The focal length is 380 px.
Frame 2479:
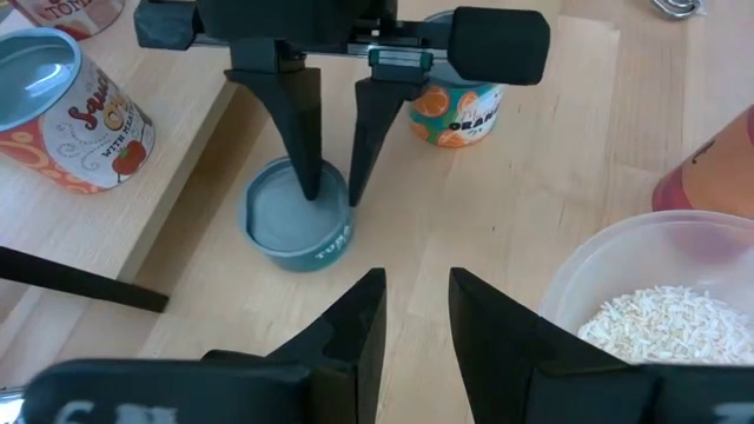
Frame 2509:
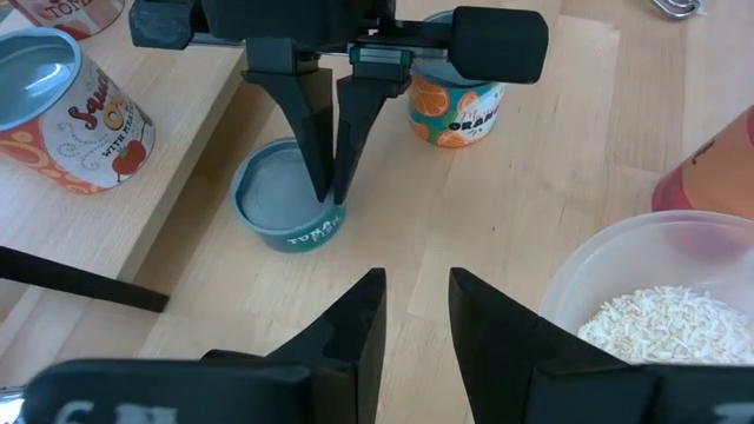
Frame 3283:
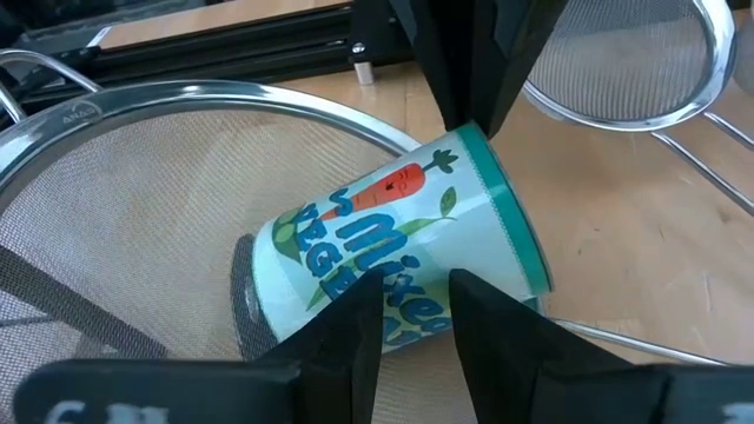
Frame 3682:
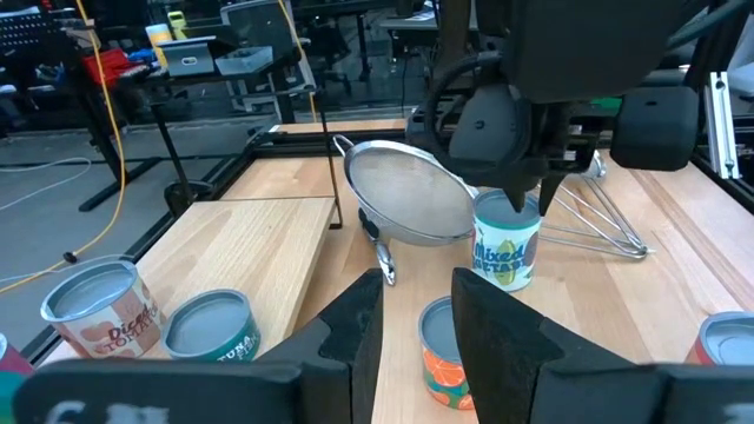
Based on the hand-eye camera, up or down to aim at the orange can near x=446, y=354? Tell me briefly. Down, toward the orange can near x=446, y=354.
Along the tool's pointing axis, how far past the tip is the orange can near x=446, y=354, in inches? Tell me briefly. 4.9 inches or so.
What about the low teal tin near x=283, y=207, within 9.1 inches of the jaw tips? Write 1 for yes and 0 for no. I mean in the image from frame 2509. 1
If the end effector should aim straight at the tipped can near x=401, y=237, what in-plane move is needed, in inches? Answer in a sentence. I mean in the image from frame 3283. Correction is 0.2 inches to the left and 0.5 inches up.
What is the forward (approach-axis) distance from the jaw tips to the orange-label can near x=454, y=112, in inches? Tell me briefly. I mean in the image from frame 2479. Approx. 5.6 inches.
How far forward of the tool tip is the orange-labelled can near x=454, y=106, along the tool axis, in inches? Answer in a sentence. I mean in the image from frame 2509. I'd say 5.4 inches.
